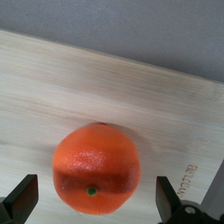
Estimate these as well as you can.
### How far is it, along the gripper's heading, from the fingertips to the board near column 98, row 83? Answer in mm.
about 22mm

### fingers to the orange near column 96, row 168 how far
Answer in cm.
about 2.5cm

